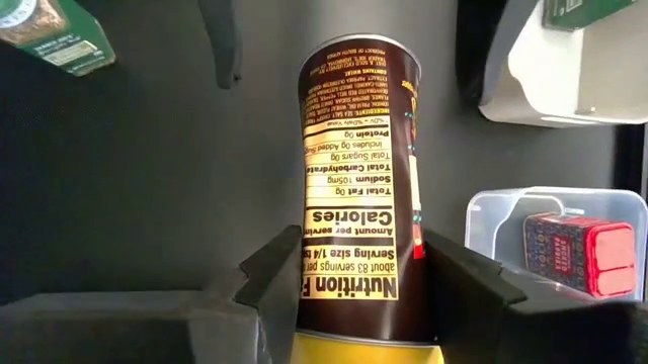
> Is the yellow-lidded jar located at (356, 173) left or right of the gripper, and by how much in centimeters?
0.3 cm to the left
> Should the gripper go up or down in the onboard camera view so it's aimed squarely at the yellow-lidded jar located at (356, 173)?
up
